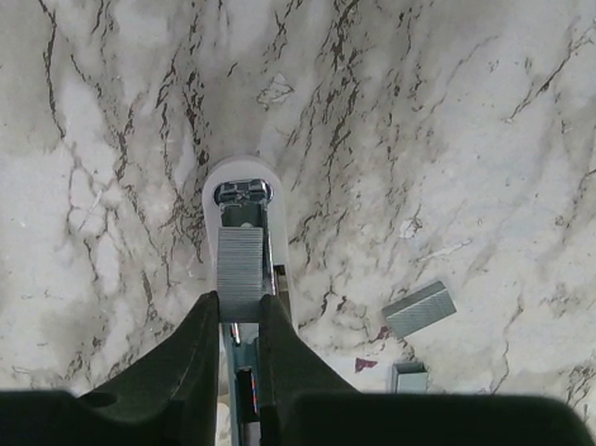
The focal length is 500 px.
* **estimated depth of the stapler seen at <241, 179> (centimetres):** 15.8
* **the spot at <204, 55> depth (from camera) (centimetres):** 15.3
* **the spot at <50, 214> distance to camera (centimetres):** 16.7
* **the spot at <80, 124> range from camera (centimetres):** 15.7
